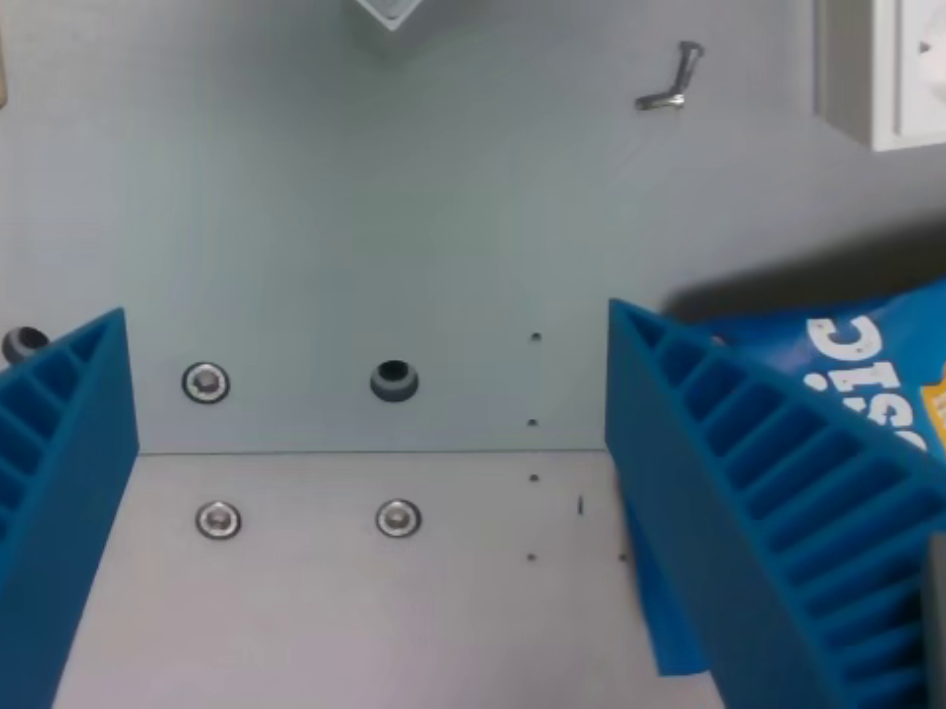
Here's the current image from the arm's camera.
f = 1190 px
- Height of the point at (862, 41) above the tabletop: 1.4 inches
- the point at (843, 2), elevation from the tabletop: 0.8 inches
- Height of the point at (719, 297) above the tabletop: 0.0 inches
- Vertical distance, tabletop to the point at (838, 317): 1.5 inches
